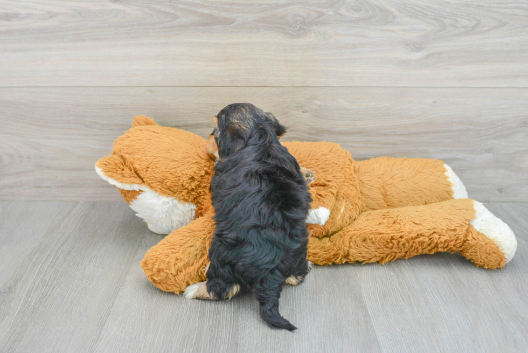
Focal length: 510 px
Measured from the camera, the black puppy is 54.1 cm away.
Measured from the camera, the brown plush toy is 64.1 cm away.
Measured from the camera, point (58, 260) is 65.5 cm away.
Measured from the camera, point (43, 140) is 76.0 cm away.
Measured from the camera, point (331, 182) is 63.7 cm away.
